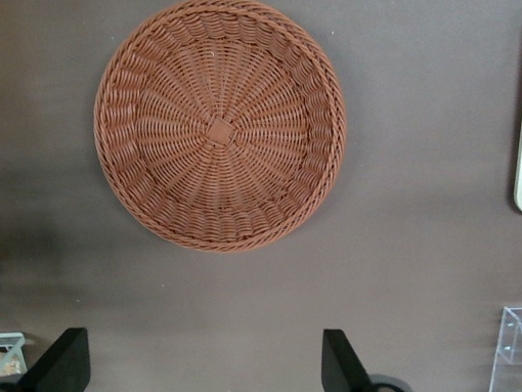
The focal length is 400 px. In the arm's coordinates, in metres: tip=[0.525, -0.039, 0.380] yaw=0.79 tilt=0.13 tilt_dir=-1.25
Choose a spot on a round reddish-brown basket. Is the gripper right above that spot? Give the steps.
Round reddish-brown basket: at (220, 128)
Going straight down, the gripper lands at: (243, 170)
Gap right in the image ≈ -0.029 m
Gap up in the image ≈ 0.053 m
Image right, in the arm's axes = (cos(yaw), sin(yaw)) = (cos(0.79), sin(0.79)) = (0.704, 0.710)
Image up, in the arm's axes = (-sin(yaw), cos(yaw)) = (-0.710, 0.704)
Move = gap right × image right + gap up × image up = -0.029 × (0.704, 0.710) + 0.053 × (-0.710, 0.704) = (-0.058, 0.017) m
Target = tip + move = (0.525, -0.039) + (-0.058, 0.017) = (0.467, -0.022) m
Length of the move = √((-0.058)² + 0.017²) = 0.060 m
Lined up (within 0.02 m)? 0.060 ≥ 0.02, so no
